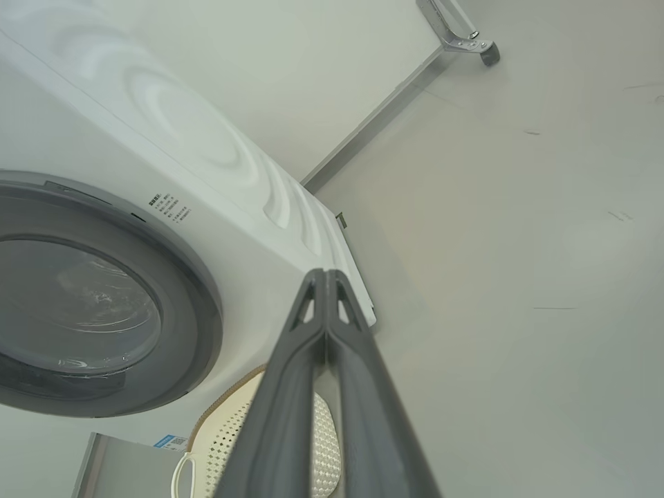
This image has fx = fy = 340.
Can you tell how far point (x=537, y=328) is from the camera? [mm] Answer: It's roughly 484 millimetres from the lens.
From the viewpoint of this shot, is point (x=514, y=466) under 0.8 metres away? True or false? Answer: true
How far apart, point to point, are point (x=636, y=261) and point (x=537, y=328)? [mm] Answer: Estimated: 148 millimetres.
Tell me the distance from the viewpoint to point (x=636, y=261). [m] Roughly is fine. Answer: It's 0.45 metres away.
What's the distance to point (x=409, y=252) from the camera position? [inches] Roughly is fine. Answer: Close to 29 inches.
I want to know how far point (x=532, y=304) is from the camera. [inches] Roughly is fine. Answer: It's roughly 20 inches from the lens.
